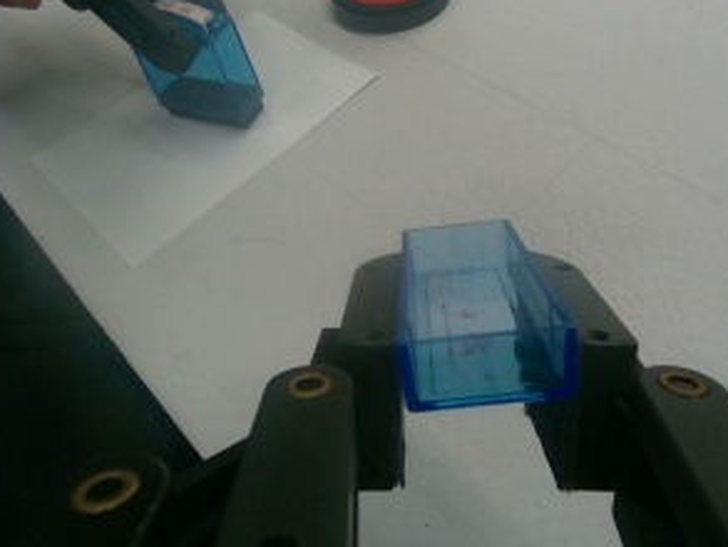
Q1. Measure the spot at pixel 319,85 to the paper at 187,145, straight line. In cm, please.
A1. Best guess: 7.1 cm.

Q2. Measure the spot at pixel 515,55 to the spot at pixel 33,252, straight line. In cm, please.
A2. Best guess: 24.5 cm.

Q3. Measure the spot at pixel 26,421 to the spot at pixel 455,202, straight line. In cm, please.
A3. Best guess: 17.9 cm.

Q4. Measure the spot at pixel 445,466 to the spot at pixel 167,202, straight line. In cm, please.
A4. Best guess: 16.9 cm.

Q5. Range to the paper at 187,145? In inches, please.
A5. Close to 10.6 in.

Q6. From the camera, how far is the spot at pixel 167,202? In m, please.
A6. Approximately 0.252 m.

